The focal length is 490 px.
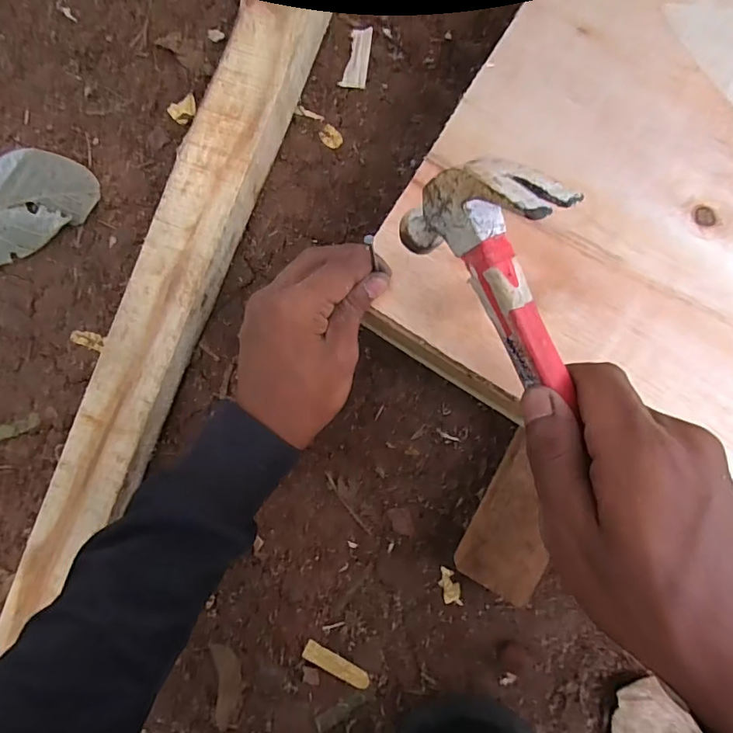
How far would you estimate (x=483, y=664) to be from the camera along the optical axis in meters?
0.403

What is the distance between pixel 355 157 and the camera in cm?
42.7

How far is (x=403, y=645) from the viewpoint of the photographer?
0.409 metres

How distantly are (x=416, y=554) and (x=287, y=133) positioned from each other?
1.241ft

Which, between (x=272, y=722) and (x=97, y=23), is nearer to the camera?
(x=272, y=722)

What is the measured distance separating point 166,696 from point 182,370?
28.3cm

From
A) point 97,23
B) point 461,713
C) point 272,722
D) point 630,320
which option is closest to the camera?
point 630,320

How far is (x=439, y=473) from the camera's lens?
414mm

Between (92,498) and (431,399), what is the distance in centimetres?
28.2

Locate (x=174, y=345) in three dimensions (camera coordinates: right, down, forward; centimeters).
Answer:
(-15.0, -1.7, 38.4)

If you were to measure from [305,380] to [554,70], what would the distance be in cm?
27.3

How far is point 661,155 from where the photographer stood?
0.325 meters

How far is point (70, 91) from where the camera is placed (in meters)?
0.453

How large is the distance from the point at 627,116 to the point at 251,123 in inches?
10.76

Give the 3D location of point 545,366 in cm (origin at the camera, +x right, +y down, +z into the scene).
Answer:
(7.9, 0.0, 21.6)

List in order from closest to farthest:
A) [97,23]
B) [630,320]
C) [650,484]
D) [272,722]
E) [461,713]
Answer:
[650,484]
[630,320]
[461,713]
[272,722]
[97,23]

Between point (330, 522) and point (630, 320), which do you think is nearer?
point (630, 320)

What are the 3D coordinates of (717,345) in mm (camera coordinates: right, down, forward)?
(220, -13, 308)

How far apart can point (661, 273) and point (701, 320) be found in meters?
0.038

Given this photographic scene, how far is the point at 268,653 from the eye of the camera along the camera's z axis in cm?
41.6

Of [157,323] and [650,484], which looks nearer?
[650,484]

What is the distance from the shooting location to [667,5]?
338 mm

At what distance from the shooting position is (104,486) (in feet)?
1.260
